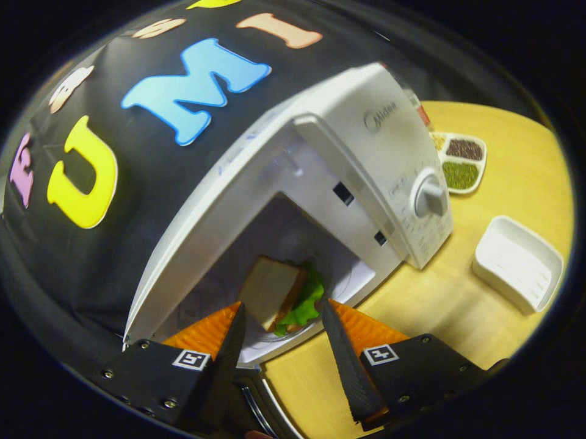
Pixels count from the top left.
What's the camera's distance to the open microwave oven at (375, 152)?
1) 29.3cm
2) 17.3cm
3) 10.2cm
3
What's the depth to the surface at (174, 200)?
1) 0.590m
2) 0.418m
2
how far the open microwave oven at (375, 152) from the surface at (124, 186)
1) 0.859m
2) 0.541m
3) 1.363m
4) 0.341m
2
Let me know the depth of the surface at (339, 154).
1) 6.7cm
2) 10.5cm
2
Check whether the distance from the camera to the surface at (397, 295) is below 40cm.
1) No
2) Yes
2
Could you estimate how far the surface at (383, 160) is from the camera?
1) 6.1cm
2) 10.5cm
2
